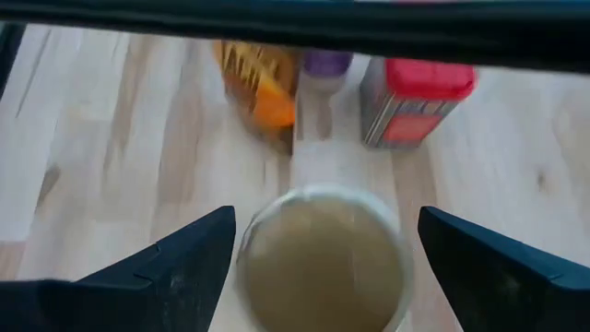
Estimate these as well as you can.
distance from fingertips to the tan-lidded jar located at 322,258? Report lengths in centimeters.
1.5 cm

